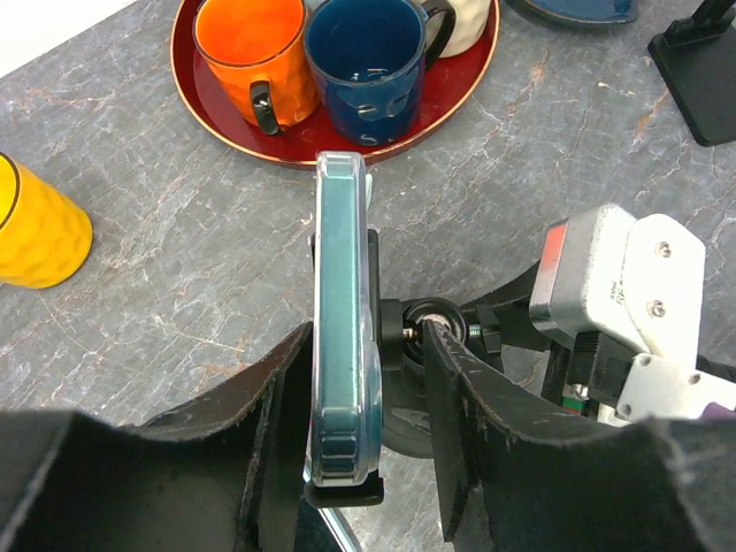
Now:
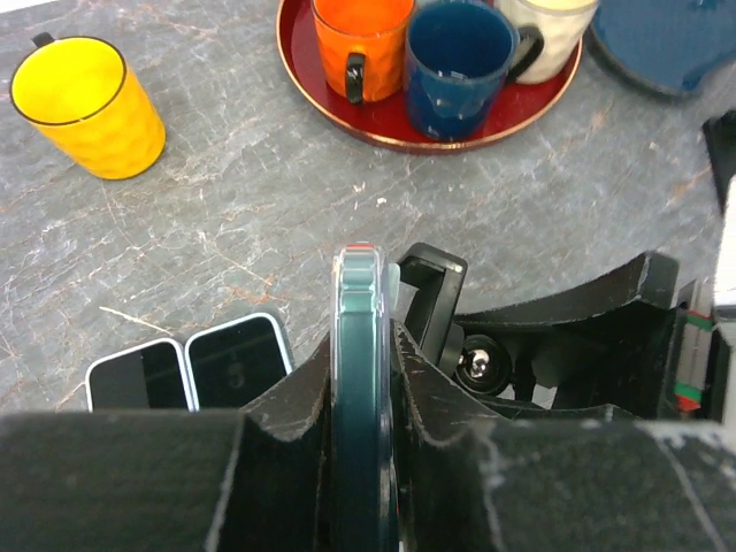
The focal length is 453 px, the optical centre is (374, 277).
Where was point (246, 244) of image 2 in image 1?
[206, 315]
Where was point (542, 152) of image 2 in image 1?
[488, 125]
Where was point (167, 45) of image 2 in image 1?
[68, 126]
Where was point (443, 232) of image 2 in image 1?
[407, 242]
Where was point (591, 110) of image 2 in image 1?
[527, 65]
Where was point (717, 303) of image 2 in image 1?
moved
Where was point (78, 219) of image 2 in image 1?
[24, 339]
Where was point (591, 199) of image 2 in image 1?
[553, 161]
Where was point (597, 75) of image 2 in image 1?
[523, 25]
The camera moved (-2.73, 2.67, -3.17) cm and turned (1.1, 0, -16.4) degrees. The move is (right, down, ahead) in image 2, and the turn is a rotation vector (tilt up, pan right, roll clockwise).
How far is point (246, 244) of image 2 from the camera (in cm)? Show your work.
In image 1: (206, 315)
Lens distortion: small
Corrected for the turn = (206, 315) rotated by (-1.1, 0, 16.4) degrees = (201, 275)
Disparity in x = 201 − 246 = -45 px
Pixels from centre = 201 − 374 = -173 px
Depth = (focal length × move right − pixels from centre × move ahead) / disparity = (453 × (-2.73) − (-173) × (-3.17)) / (-45) = (-1236.69 − 548.41) / (-45) = -1785.1 / (-45) = 39.7 cm
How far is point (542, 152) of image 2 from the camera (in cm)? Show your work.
In image 1: (488, 125)
Lens distortion: small
Corrected for the turn = (488, 125) rotated by (-1.1, 0, 16.4) degrees = (524, 173)
Disparity in y = 173 − 152 = 21 px
Pixels from centre = 173 − 277 = -104 px
Depth = (focal length × move down − pixels from centre × move ahead) / disparity = (453 × 2.67 − (-104) × (-3.17)) / 21 = (1209.51 − 329.68) / 21 = 879.83 / 21 = 41.9 cm
